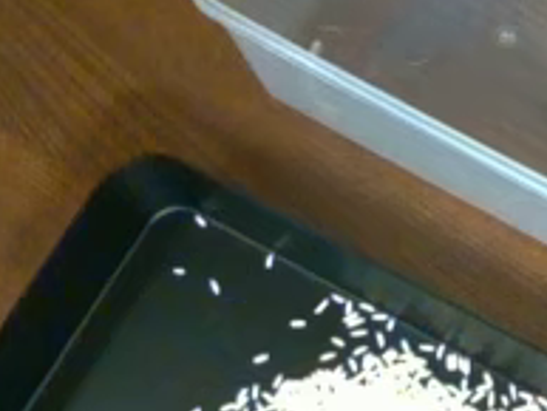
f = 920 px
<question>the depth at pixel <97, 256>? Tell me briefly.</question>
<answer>Estimated at 406 mm.</answer>
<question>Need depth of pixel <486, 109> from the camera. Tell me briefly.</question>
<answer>Maybe 412 mm.</answer>
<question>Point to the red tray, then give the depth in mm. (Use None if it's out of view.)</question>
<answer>None</answer>
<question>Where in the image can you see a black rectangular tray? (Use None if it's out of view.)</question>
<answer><103, 369></answer>
